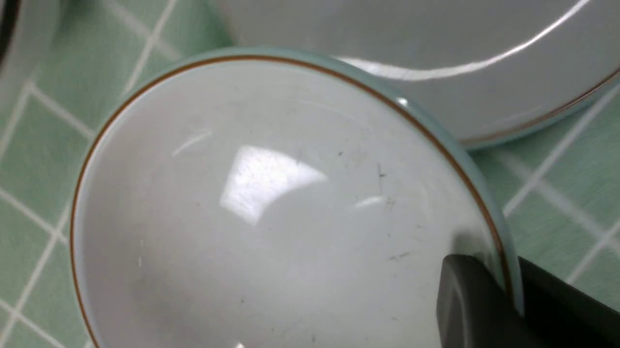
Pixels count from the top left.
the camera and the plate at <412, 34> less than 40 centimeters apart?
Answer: Yes
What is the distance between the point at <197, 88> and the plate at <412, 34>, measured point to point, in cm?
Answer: 8.8 centimeters
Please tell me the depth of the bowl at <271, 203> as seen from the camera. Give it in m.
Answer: 0.127 meters
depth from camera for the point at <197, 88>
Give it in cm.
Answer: 11.4 centimeters
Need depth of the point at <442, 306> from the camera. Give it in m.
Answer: 0.115 meters
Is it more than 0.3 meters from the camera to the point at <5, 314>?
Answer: No
